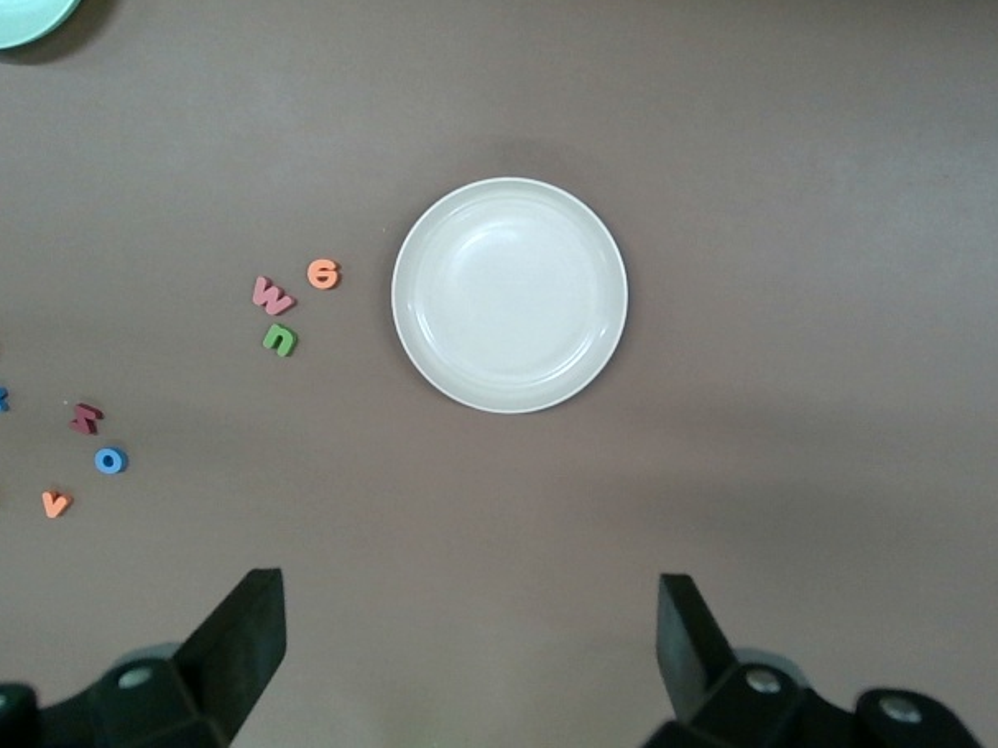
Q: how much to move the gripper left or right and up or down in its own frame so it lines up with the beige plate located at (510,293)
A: right by 0.3 in, up by 2.7 in
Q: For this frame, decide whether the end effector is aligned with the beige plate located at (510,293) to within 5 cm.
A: nope
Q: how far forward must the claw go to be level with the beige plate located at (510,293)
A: 15.9 in
